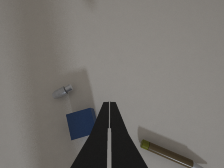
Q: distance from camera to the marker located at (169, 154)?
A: 242 millimetres, roughly.
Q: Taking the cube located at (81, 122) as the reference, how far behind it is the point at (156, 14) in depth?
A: Roughly 83 millimetres.
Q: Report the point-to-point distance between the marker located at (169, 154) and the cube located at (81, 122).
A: It's about 153 millimetres.
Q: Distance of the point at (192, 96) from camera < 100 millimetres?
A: No
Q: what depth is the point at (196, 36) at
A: Estimated at 301 millimetres.
